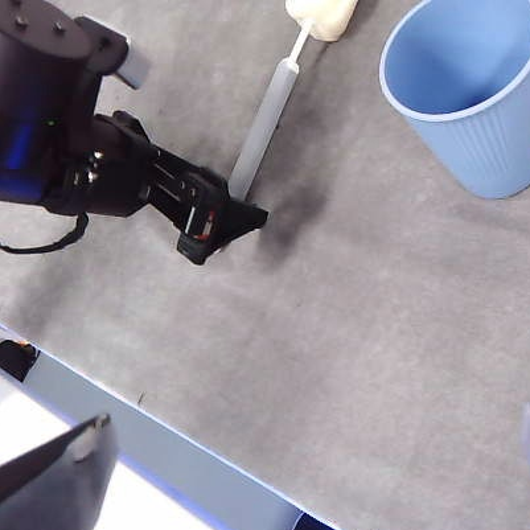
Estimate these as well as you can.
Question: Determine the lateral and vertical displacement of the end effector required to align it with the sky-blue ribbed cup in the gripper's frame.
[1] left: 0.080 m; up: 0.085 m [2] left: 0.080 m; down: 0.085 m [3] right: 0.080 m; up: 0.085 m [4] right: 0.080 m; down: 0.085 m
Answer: [3] right: 0.080 m; up: 0.085 m

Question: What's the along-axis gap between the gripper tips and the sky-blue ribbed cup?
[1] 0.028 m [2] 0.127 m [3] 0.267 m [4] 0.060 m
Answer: [3] 0.267 m

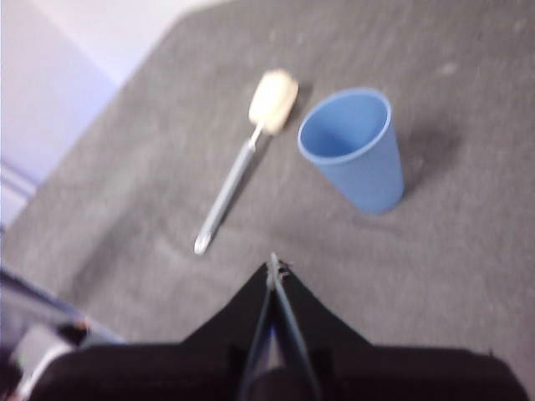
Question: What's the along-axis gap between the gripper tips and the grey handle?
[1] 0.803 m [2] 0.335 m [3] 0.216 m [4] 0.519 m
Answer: [2] 0.335 m

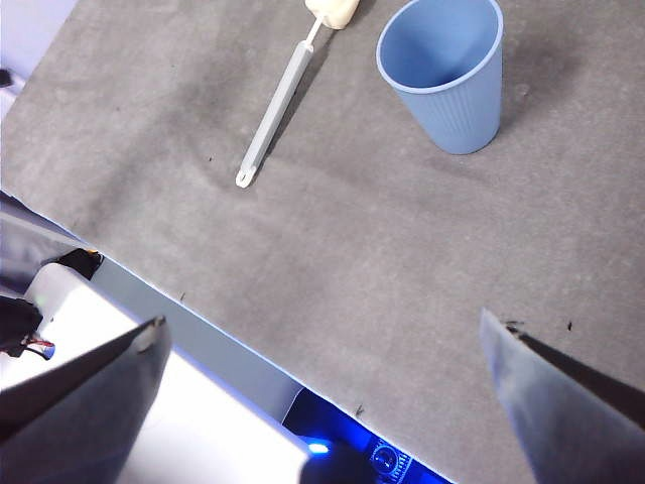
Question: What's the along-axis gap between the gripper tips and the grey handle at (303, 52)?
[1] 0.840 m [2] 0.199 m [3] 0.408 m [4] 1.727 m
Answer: [3] 0.408 m

